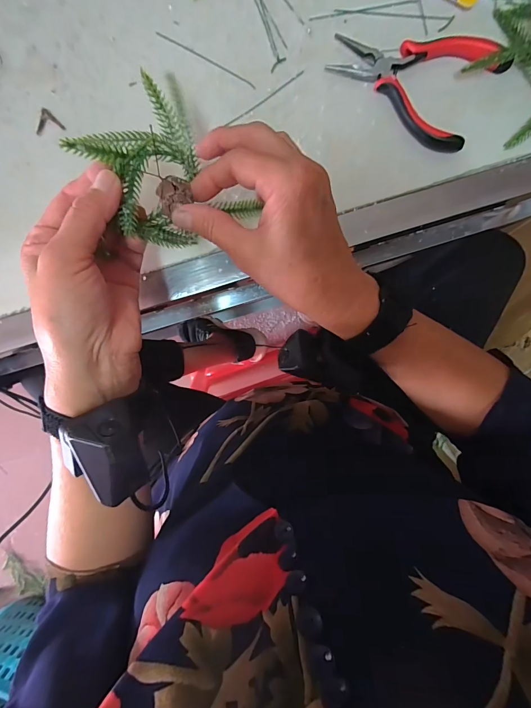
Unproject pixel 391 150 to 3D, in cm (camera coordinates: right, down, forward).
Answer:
(10.6, -17.2, 28.3)

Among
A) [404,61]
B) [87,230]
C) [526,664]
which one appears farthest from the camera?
[404,61]

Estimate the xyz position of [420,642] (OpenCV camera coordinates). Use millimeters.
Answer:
(70, 131, 152)

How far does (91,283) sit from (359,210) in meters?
0.223

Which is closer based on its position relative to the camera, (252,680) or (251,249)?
(252,680)

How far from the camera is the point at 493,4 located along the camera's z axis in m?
0.271

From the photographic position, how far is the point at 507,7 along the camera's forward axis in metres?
0.270

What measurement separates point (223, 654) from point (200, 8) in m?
0.441

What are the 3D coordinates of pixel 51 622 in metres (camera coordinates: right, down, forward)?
(-0.146, 0.183, 0.230)

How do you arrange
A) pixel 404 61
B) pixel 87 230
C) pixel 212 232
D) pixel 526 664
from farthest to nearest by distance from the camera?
pixel 404 61 > pixel 212 232 > pixel 87 230 > pixel 526 664

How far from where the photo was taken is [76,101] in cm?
28.0

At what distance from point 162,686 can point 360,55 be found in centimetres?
42.5

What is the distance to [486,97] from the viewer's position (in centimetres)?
28.0

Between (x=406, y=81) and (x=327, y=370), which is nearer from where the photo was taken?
(x=327, y=370)

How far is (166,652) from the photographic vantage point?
156 millimetres

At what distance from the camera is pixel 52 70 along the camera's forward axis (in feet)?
0.911

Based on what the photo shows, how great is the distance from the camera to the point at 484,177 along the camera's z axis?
0.287m

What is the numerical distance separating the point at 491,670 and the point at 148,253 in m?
0.332

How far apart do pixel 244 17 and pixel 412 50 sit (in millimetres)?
138

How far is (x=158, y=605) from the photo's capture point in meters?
0.203

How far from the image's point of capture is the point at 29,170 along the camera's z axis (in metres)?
0.286

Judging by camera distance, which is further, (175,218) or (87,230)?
(175,218)

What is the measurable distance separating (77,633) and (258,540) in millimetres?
143
